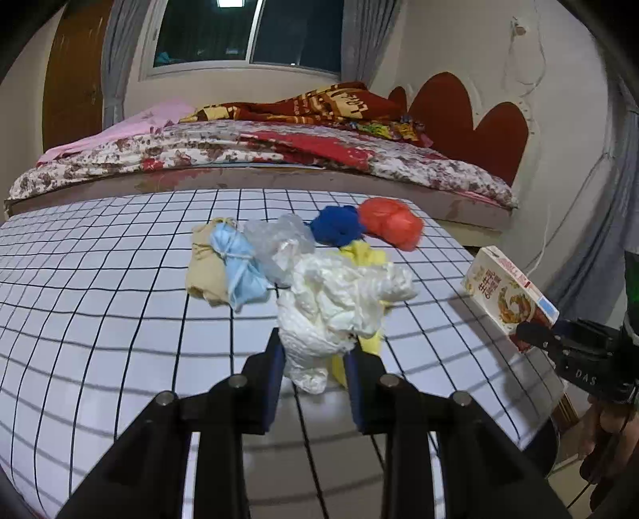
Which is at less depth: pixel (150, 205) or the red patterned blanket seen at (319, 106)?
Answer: The nearer one is pixel (150, 205).
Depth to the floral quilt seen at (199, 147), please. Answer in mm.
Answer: It's roughly 439mm from the lens.
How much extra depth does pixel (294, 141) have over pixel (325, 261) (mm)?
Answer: By about 400mm.
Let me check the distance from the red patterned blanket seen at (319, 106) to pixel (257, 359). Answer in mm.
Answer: It comes to 1501mm.
